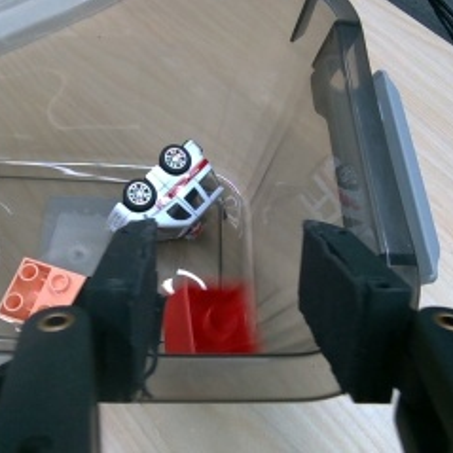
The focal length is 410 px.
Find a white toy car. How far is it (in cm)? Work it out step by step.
Position in the image: (171, 196)
Endpoints: (140, 178), (203, 213)
Span in the image = √((203 − 140)² + (213 − 178)²) = 72 px
Physical span ≈ 3.8 cm
Depth = focal length × physical span / span in the image = 410 × 3.8 / 72 = 21.6 cm
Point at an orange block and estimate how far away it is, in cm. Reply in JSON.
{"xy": [46, 287], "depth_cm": 20.6}
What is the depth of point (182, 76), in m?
0.308
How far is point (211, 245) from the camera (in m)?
0.248
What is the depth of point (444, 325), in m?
0.067
